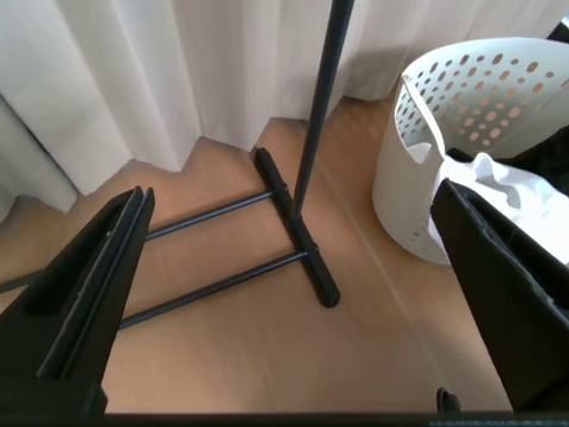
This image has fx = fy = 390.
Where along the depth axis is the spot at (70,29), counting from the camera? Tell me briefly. About 0.600 meters.
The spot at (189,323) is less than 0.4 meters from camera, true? No.
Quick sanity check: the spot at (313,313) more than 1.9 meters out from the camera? No.
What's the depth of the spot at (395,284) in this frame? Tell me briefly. Roughly 0.872 meters.
